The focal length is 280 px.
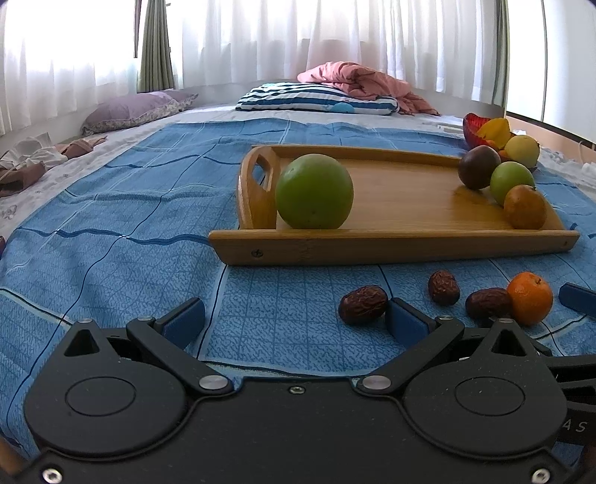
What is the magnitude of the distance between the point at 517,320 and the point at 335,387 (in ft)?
0.497

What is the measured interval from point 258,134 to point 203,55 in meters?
1.379

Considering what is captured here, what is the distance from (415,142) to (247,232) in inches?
20.84

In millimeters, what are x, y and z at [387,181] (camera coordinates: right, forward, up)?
(112, 327, 66)

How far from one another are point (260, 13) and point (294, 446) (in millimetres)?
1872

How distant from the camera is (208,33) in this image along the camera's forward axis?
1.339m

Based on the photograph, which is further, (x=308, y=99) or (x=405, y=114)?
(x=405, y=114)

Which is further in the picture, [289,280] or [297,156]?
[297,156]

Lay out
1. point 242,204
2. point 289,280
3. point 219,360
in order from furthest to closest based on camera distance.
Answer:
point 242,204, point 289,280, point 219,360

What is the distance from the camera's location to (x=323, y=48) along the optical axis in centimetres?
141.6

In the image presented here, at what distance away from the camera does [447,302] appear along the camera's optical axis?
152 millimetres

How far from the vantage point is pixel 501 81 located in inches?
51.37

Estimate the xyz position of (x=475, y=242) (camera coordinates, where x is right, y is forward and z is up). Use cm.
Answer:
(14.2, 18.7, -0.6)

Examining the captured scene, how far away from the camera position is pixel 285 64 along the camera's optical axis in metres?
1.467

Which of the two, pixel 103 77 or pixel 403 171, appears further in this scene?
pixel 103 77

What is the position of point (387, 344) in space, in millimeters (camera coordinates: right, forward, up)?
(46, 130, -57)

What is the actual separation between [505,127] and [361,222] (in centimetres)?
56.0

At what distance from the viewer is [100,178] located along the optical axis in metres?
0.356

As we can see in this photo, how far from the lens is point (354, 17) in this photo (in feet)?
4.239

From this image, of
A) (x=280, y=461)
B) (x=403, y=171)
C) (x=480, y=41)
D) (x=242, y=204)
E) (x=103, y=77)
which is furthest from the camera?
(x=480, y=41)

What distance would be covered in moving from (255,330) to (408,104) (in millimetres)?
1603

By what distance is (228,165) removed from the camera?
0.382m

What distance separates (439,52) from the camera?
1336mm
